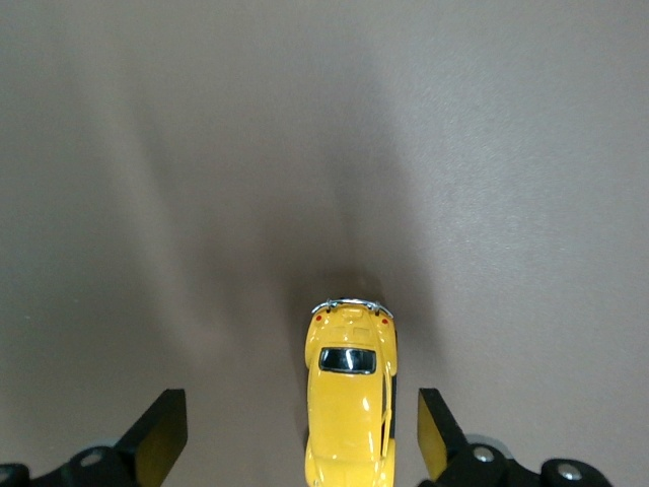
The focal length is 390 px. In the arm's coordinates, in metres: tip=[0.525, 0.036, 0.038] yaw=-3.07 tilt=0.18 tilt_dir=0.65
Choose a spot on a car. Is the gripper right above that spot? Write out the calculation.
Car: pixel (350, 406)
Spot straight below the gripper: (311, 374)
Error right in the picture ≈ 0.018 m
Error up in the picture ≈ -0.012 m
Picture right, in the arm's axes = (cos(yaw), sin(yaw)) = (cos(-3.07), sin(-3.07)) = (-0.997, -0.072)
Picture up, in the arm's axes = (-sin(yaw), cos(yaw)) = (0.072, -0.997)
Move = error right × picture right + error up × picture up = 0.018 × (-0.997, -0.072) + (-0.012) × (0.072, -0.997) = (-0.019, 0.011) m
New position = tip + move = (0.525, 0.036) + (-0.019, 0.011) = (0.506, 0.047) m
Distance to move = √((-0.019)² + 0.011²) = 0.022 m
Lined up (within 0.02 m)? 0.022 ≥ 0.02, so no
